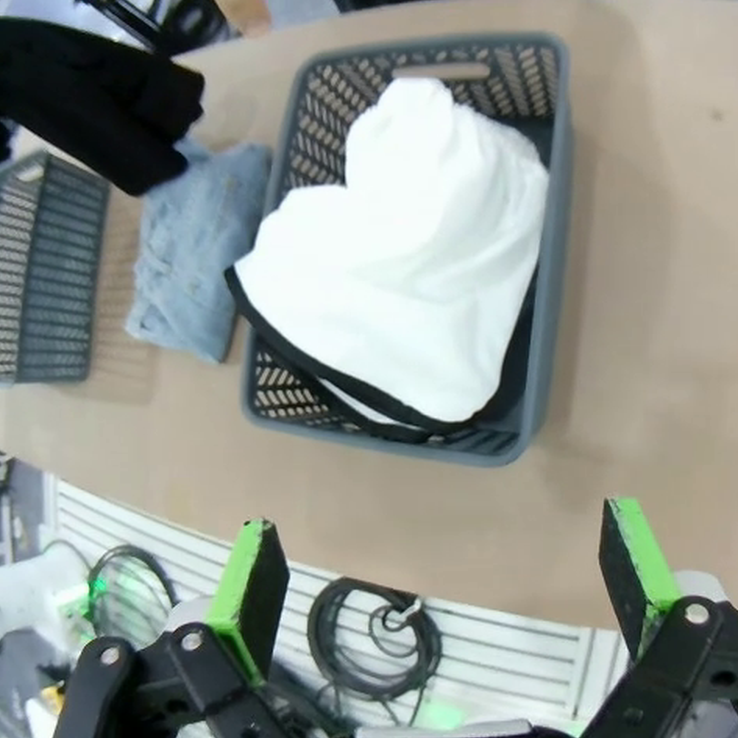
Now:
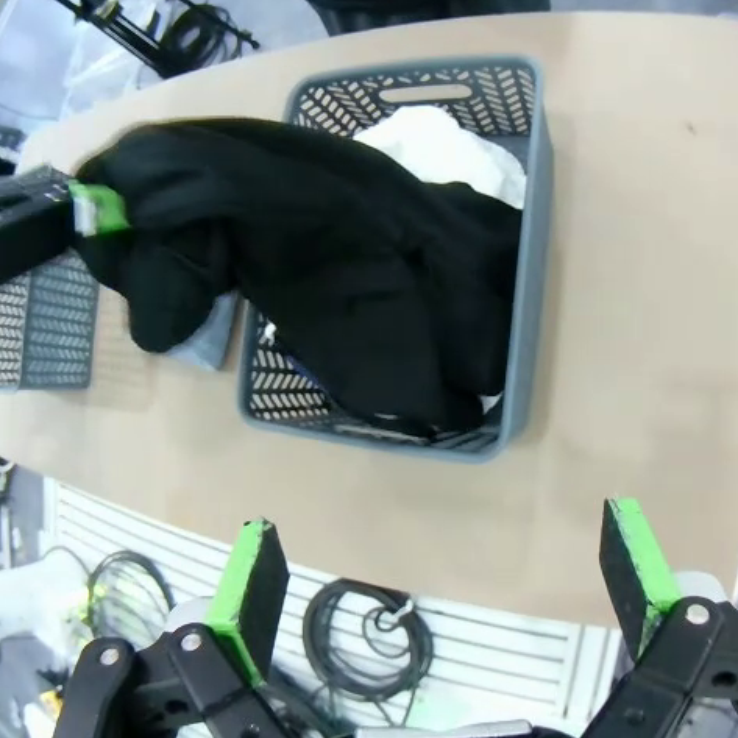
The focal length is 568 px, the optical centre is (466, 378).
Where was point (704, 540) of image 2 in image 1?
[725, 544]
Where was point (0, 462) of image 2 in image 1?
[0, 453]
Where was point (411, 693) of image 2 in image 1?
[418, 693]
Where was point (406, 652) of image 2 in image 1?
[414, 652]
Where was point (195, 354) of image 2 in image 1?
[197, 347]
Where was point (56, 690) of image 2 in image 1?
[58, 685]
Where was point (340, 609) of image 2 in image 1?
[347, 607]
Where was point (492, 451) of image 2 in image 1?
[508, 452]
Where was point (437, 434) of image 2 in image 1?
[450, 434]
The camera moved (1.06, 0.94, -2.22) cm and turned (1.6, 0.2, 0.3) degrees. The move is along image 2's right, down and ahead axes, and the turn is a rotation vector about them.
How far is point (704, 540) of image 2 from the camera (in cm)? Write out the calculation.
In image 1: (725, 544)
Lens distortion: too large to triangulate
Depth: about 44.2 cm
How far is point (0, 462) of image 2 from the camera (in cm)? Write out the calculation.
In image 1: (0, 453)
Lens distortion: too large to triangulate
Depth: about 192.6 cm
